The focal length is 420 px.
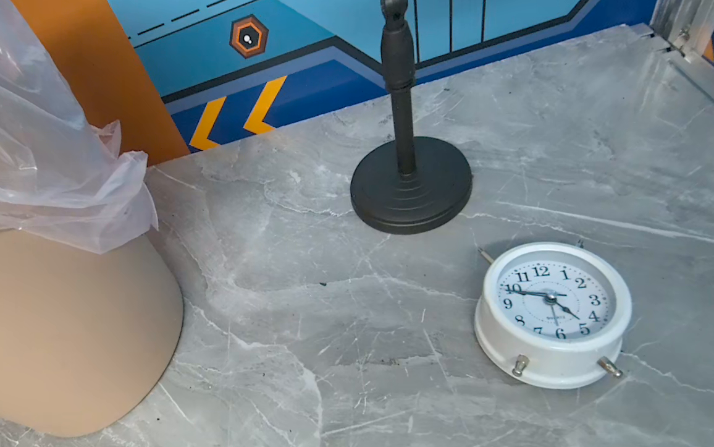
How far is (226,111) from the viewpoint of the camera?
0.546 meters

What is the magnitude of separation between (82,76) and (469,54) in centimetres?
47.8

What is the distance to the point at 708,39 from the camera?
551mm

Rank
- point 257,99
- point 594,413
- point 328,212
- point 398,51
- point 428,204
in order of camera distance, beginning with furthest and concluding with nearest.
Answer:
point 257,99 → point 328,212 → point 428,204 → point 398,51 → point 594,413

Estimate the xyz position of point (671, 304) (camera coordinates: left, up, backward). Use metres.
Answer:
(-0.208, -0.055, -0.337)

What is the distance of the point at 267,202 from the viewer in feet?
1.541

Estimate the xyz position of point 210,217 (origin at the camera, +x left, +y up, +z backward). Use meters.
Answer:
(0.175, 0.006, -0.470)

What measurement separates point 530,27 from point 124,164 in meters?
0.486

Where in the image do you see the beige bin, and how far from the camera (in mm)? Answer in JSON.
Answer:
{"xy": [8, 334], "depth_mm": 218}

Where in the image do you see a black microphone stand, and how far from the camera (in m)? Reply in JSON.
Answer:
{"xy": [410, 187], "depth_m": 0.419}

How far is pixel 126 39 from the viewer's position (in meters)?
0.458

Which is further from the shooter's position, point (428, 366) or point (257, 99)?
point (257, 99)

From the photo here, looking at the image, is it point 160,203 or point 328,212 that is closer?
point 328,212

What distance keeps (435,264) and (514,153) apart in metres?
0.141

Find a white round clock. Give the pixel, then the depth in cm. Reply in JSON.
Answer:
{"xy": [553, 310], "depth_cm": 30.4}

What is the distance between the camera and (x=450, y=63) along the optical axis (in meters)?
0.562

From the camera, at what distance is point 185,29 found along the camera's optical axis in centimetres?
46.6

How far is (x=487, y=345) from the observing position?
1.040ft

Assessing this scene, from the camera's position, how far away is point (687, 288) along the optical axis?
0.344m

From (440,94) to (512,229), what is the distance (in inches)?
7.94
